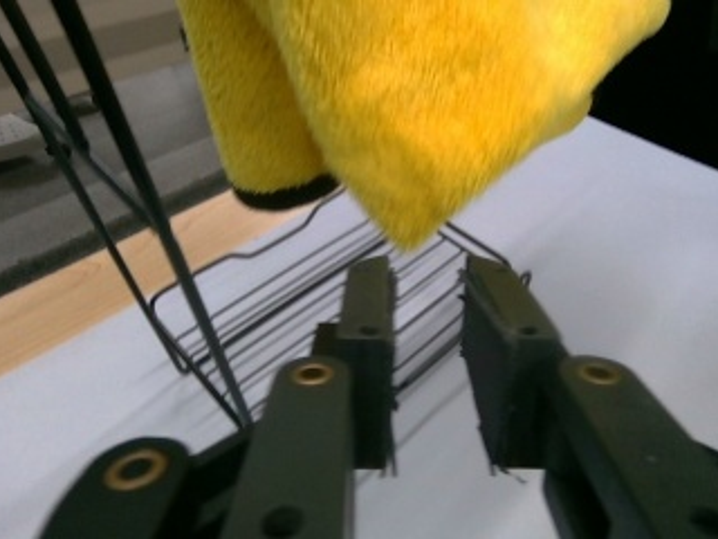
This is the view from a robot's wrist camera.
Question: Could you check which is nearer to the camera, pixel [12, 198] or pixel [72, 472]? Answer in a sentence.
Answer: Pixel [72, 472] is in front.

Question: Is it the case that pixel [620, 156] lies farther from the camera than pixel [86, 115]?
Answer: Nope

Question: What's the z-distance of pixel [99, 270] from the camera in millimeters? No need to be exact. Answer in a sentence.
Answer: That's 407 mm.

Question: Please determine whether pixel [10, 88] is closer to the camera than pixel [606, 144].
Answer: Nope

Question: Find the distance between pixel [12, 198] and pixel [86, 115]. (Unit: millimeters) No need to be exact. Tell me briefly.
Answer: Looks like 461 mm.

